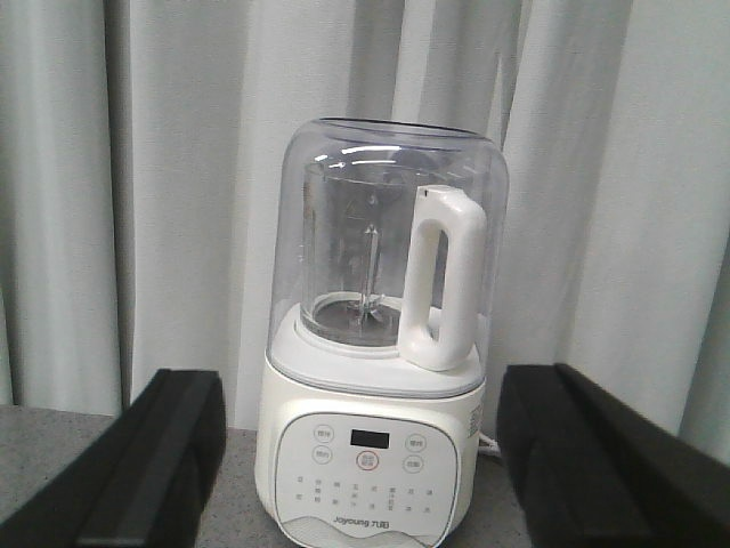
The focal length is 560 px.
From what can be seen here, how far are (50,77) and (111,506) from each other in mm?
598

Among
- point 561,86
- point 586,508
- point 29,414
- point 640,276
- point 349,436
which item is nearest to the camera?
point 586,508

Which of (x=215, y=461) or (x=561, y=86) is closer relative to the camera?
(x=215, y=461)

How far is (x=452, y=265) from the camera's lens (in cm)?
44.4

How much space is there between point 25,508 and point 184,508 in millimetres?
22

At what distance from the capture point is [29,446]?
1.992ft

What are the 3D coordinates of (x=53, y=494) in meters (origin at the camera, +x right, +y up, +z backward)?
(-0.041, -0.032, -0.075)

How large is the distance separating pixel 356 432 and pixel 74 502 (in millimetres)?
387

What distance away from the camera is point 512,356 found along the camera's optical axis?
2.086 ft

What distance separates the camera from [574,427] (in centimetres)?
9.1

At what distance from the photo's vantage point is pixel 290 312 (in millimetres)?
549

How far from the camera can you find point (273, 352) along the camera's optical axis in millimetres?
488

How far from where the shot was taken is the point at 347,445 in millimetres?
447

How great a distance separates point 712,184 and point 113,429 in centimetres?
62.2

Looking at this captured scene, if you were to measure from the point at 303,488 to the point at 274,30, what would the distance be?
41.9 cm

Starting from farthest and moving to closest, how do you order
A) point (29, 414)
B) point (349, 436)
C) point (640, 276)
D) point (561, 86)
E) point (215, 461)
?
point (29, 414)
point (640, 276)
point (561, 86)
point (349, 436)
point (215, 461)

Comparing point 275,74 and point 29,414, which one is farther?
point 29,414

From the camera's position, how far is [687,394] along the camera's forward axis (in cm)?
62.3

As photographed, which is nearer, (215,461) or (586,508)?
(586,508)

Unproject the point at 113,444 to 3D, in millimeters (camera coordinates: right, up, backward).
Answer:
(-38, -29, -86)

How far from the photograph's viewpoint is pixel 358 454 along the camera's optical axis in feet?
1.47

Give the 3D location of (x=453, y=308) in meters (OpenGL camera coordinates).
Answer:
(0.072, -0.043, -0.453)

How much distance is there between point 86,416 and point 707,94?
0.75 m
